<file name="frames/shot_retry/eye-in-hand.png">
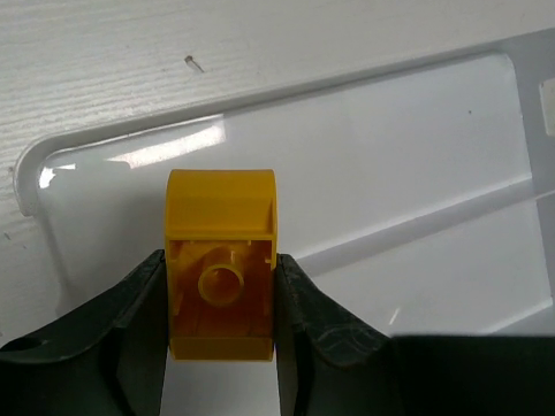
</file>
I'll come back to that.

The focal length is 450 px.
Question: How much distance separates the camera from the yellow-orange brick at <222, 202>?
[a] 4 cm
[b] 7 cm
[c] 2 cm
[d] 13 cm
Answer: d

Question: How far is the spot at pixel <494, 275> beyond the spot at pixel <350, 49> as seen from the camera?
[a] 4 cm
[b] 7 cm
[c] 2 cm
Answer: a

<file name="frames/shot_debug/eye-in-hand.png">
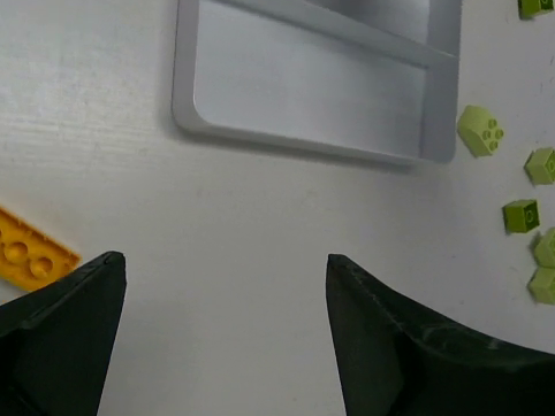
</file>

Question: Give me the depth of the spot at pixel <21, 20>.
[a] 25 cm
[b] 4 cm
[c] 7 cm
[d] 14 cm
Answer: a

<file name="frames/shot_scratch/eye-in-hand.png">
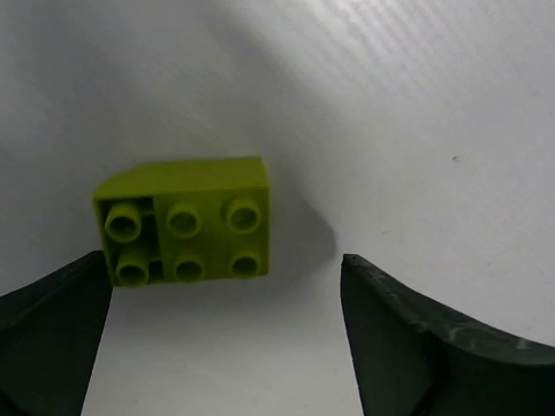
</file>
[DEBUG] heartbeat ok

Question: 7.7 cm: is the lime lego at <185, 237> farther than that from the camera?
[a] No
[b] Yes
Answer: b

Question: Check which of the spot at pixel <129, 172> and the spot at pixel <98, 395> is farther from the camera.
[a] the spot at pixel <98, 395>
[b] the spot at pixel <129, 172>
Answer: a

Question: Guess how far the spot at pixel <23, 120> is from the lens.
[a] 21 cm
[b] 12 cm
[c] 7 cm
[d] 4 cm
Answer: b

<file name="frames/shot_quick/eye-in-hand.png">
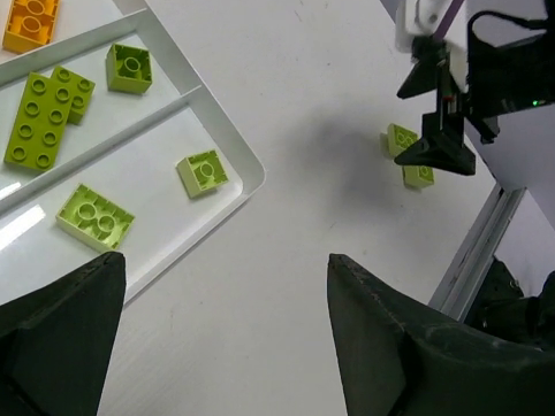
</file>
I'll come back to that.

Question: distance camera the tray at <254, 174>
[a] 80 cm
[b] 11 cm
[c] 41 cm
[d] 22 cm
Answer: c

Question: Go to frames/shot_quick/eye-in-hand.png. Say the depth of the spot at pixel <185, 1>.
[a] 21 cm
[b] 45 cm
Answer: b

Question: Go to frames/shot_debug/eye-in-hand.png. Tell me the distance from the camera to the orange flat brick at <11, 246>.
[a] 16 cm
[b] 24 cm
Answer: b

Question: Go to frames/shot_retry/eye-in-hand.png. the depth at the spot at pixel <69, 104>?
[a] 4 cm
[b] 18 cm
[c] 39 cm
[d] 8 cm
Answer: b

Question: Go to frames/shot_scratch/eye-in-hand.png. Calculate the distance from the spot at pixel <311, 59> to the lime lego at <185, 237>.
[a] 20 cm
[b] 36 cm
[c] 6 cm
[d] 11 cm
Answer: c

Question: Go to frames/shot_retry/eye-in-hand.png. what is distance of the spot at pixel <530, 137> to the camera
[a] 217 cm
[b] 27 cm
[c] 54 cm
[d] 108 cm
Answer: b

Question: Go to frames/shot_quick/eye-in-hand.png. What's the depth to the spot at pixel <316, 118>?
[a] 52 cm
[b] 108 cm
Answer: a

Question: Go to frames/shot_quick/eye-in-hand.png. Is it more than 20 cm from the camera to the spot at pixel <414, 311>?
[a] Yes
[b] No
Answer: b

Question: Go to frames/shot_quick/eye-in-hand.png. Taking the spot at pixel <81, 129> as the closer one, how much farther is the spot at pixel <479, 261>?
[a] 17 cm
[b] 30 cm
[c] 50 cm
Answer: b

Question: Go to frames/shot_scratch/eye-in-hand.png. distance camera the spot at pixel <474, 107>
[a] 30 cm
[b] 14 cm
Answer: b

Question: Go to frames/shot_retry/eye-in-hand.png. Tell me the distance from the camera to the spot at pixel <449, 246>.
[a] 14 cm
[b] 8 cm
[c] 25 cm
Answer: c

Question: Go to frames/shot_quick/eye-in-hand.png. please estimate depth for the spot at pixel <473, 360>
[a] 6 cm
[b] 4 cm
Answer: a

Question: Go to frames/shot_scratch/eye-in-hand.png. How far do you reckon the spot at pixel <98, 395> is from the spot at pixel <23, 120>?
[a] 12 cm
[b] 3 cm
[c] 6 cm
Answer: a

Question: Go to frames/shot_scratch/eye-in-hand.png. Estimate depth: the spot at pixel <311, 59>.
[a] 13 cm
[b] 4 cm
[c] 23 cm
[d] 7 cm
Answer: a

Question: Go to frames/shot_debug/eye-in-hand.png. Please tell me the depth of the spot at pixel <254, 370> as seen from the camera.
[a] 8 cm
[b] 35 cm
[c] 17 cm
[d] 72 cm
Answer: b

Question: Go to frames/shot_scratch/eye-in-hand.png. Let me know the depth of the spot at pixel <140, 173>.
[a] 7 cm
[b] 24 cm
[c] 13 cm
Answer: c

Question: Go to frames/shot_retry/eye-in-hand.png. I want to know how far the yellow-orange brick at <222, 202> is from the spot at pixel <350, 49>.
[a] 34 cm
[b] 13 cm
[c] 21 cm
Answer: b

